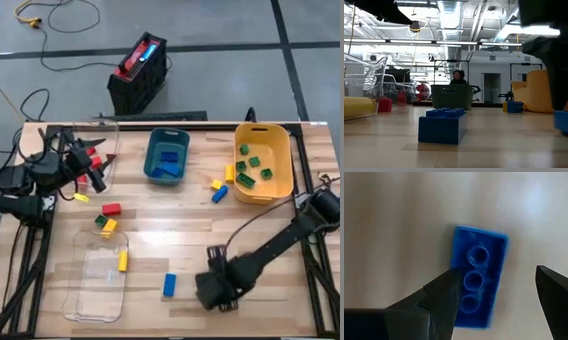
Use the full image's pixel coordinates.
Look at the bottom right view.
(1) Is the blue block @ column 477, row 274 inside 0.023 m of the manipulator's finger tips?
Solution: yes
